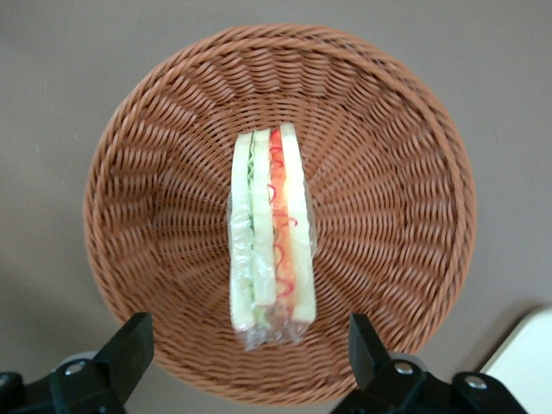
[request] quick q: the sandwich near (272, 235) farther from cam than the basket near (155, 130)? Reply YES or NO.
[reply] NO
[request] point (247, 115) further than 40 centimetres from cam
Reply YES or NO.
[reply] NO
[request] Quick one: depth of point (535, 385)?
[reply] 33.5 centimetres
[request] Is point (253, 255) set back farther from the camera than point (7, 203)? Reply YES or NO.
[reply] NO
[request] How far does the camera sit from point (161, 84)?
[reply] 22.8 centimetres
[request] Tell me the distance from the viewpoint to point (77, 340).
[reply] 32.0 centimetres
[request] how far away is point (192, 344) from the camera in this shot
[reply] 28.5 centimetres
